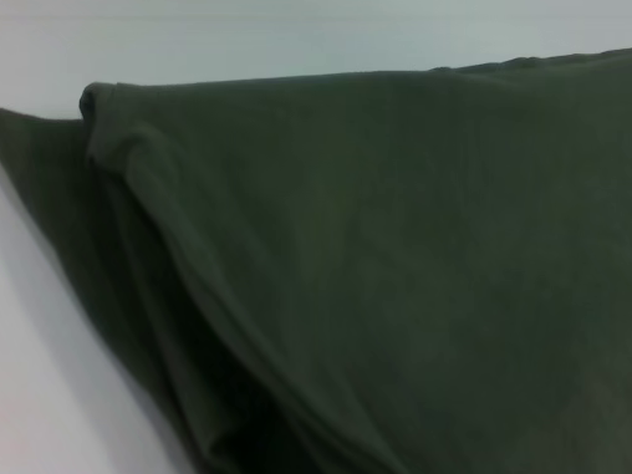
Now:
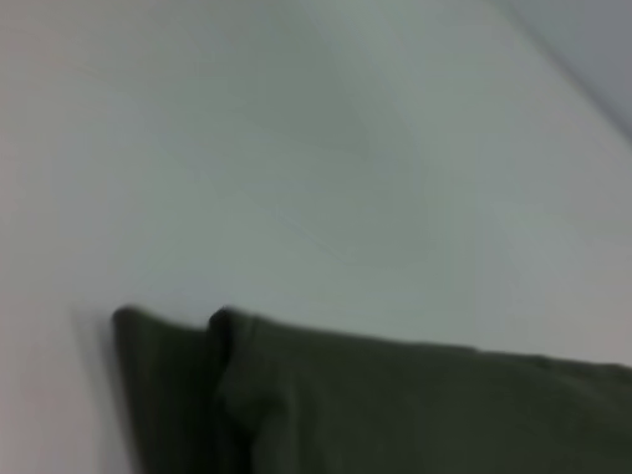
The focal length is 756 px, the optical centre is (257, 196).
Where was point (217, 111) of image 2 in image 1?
[129, 28]
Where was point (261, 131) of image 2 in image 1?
[187, 35]
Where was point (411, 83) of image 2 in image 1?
out of view
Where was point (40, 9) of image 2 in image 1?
out of view
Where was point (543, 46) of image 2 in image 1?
out of view
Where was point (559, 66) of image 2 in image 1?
out of view
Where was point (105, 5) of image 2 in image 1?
out of view
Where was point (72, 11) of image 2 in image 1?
out of view
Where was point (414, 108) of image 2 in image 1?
out of view
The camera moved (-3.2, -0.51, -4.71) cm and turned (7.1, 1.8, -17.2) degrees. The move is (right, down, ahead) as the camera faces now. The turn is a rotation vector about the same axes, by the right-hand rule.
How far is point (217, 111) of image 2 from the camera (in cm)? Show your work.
Match in image 1: (129, 28)
Lens distortion: small
With the camera's turn undone = (129, 28) rotated by (-7.1, -1.8, 17.2) degrees = (149, 89)
Parallax in x = 149 - 217 = -68 px
Pixels from centre = 149 - 257 = -108 px
Depth = (focal length · move right - pixels from centre · move ahead) / parallax = (756 · (-3.2) - (-108) · (-4.71)) / (-68) = (-2419.2 - 508.68) / (-68) = -2927.88 / (-68) = 43.1 cm
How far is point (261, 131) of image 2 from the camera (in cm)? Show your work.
Match in image 1: (187, 35)
Lens distortion: small
With the camera's turn undone = (187, 35) rotated by (-7.1, -1.8, 17.2) degrees = (201, 113)
Parallax in x = 201 - 261 = -60 px
Pixels from centre = 201 - 257 = -56 px
Depth = (focal length · move right - pixels from centre · move ahead) / parallax = (756 · (-3.2) - (-56) · (-4.71)) / (-60) = (-2419.2 - 263.76) / (-60) = -2682.96 / (-60) = 44.7 cm
